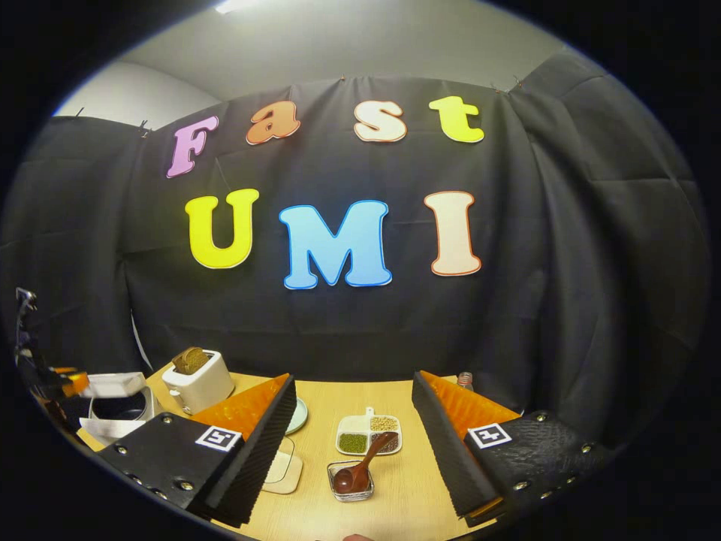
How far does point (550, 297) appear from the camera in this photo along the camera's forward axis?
2.067 ft

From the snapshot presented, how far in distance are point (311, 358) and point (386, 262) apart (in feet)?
1.52

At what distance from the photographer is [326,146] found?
2.540 ft

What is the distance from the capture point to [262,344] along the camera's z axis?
808 millimetres

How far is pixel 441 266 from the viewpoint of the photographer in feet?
2.52

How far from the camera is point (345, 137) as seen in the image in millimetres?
774

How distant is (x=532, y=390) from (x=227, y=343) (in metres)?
1.20

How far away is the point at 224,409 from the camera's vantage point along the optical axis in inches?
3.41

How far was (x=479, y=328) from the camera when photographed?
77.9 cm

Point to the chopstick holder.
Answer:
[354, 495]

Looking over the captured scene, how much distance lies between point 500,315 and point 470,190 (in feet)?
1.68

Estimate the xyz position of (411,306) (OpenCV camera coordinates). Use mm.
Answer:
(171, 136, 783)

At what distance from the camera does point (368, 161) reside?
2.550ft

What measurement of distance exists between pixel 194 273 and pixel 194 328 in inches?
10.13

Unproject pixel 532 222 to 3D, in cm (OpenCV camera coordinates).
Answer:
(63.1, -20.2, 70.6)
